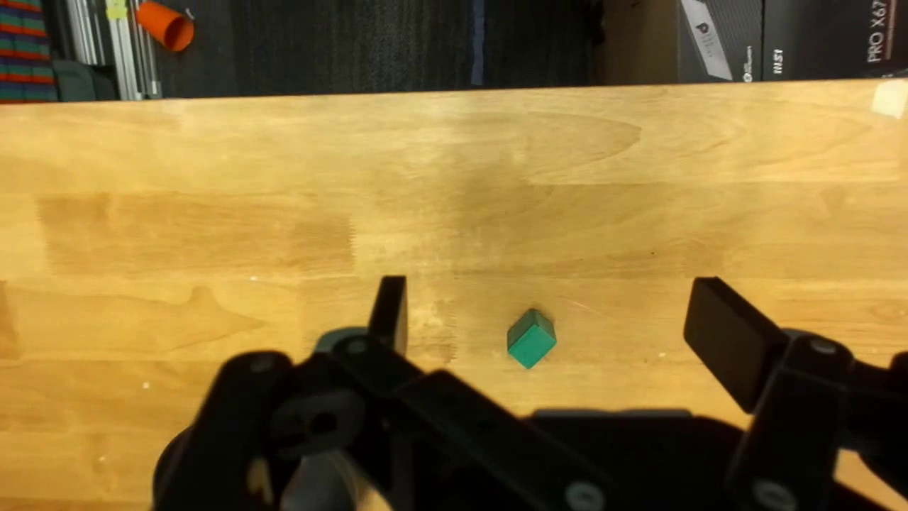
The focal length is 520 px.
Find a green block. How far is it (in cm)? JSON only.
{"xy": [531, 340], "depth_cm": 40.5}
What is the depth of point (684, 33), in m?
0.792
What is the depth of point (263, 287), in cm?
45.0
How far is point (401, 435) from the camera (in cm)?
9.4
